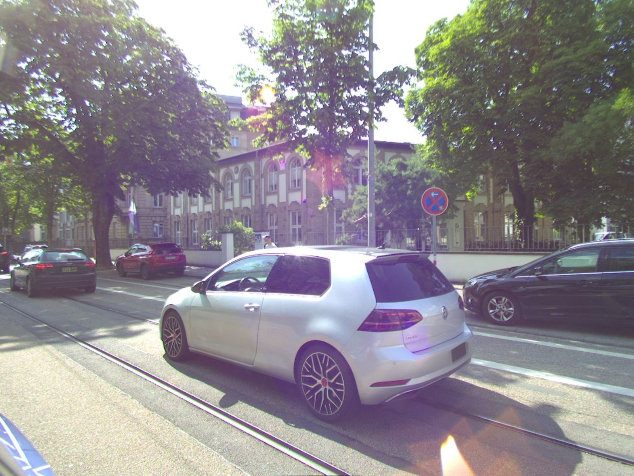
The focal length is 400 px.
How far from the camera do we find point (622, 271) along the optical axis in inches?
236

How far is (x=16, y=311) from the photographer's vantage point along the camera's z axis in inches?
373

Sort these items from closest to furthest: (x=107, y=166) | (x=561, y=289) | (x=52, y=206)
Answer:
(x=561, y=289), (x=107, y=166), (x=52, y=206)

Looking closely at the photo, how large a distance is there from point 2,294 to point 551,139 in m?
20.7

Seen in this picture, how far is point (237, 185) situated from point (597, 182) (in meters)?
23.6

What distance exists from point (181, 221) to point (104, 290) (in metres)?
24.6

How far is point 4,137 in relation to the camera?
23006 millimetres

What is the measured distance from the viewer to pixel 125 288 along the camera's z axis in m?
14.8

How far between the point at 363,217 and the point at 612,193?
9.96 meters

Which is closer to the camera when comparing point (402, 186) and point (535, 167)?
point (535, 167)

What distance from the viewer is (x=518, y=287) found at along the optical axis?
698cm

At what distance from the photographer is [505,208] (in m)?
30.5

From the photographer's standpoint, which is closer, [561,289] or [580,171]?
[561,289]

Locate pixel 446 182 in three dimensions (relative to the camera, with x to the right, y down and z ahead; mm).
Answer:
(6676, -2781, 20230)

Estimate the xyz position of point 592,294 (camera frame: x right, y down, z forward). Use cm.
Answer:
(437, 88, 620)

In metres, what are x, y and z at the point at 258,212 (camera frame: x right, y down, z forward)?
(-4.27, -1.81, 29.25)

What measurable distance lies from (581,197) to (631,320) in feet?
43.4

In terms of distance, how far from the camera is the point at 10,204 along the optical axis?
139 ft

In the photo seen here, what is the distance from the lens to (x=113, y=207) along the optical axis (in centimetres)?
2448

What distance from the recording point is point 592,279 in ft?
20.3

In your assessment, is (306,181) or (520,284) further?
(306,181)

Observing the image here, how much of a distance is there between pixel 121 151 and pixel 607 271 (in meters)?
22.6

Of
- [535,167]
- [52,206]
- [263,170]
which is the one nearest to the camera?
[535,167]
